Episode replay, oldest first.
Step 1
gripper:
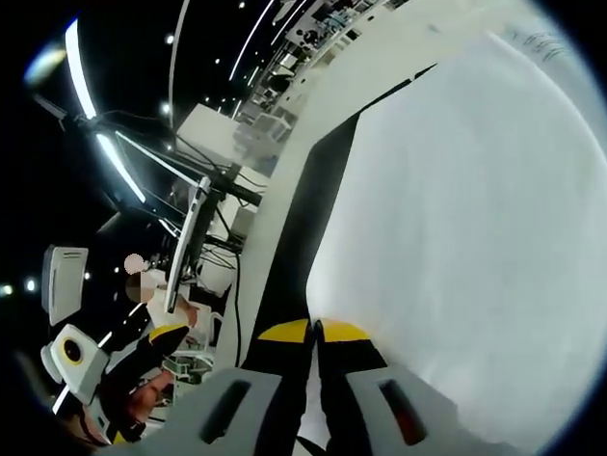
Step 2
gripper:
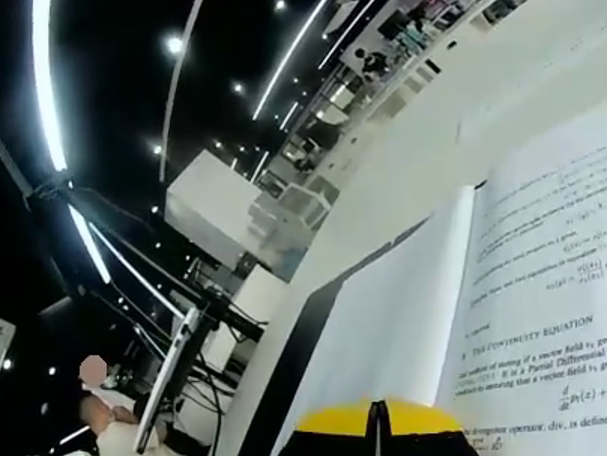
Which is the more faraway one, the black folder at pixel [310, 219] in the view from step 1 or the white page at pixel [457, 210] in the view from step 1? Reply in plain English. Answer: My answer is the black folder.
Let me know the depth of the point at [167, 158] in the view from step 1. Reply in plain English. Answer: 0.307 meters or so.
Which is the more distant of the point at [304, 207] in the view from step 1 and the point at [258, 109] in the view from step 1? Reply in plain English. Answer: That's the point at [258, 109] in the view from step 1.
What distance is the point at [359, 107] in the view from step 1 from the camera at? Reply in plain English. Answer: The camera is 0.212 meters from the point at [359, 107] in the view from step 1.
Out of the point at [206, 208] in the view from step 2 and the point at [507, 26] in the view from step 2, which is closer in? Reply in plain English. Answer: Pretty sure it's the point at [507, 26] in the view from step 2.
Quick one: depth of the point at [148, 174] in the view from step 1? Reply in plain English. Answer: Maybe 0.366 meters.
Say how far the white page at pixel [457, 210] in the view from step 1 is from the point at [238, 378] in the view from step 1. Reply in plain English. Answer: Approximately 0.105 meters.
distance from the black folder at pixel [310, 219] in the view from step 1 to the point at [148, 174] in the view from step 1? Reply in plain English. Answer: 0.430 meters
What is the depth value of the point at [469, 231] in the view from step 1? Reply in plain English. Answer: 0.061 meters, roughly.
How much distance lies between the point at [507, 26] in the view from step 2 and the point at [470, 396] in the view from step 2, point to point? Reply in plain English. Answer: Close to 0.720 meters.
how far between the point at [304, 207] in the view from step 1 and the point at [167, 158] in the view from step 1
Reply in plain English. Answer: Straight line: 0.297 meters.
